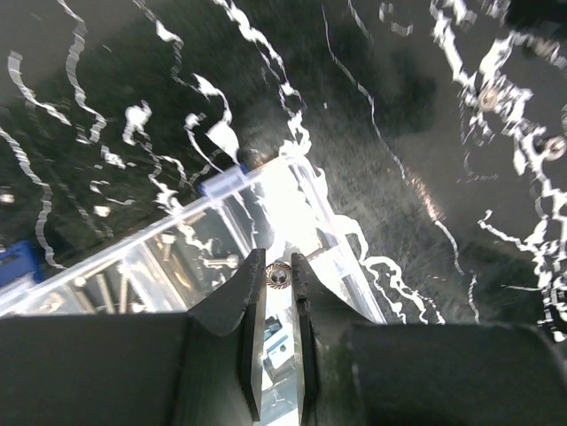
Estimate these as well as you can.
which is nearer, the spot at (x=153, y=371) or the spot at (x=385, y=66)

the spot at (x=153, y=371)

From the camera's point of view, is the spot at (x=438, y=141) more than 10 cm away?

yep

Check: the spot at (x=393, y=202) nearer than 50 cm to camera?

yep

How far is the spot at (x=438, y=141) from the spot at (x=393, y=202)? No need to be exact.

5 cm

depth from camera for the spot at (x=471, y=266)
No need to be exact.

23 cm

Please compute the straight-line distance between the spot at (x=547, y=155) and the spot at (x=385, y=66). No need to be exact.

13 cm

